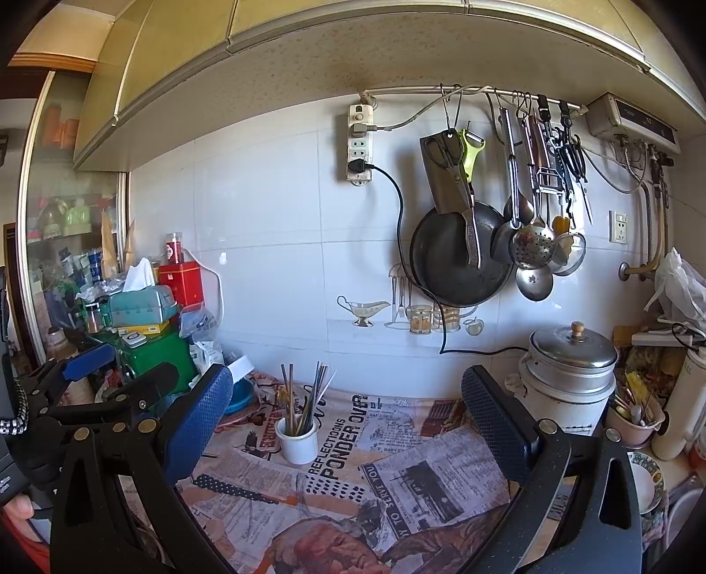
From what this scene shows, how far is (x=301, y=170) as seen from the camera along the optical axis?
25.49 inches

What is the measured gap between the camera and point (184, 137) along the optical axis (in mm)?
667

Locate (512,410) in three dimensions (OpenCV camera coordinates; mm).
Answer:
(58, 41, 74)

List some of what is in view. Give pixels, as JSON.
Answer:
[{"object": "pink cup", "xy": [636, 421]}, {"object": "cabinet shelves", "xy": [66, 220]}]

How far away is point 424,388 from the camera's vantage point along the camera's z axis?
2.263ft

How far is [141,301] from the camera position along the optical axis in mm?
627

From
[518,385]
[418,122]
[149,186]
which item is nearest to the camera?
[518,385]

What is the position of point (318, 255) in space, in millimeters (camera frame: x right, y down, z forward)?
(-67, -93, 686)

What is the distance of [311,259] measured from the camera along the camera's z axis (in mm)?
695

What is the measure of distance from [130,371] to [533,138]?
3.659 feet

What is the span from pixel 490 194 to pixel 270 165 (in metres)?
0.565

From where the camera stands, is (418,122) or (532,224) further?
(418,122)

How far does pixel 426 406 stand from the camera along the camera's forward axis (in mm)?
674

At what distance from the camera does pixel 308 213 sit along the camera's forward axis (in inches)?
26.33

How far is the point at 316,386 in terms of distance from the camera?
1.914 feet

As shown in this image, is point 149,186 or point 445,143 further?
point 149,186

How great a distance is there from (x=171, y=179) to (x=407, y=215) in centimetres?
81.3

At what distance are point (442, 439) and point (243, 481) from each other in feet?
1.579
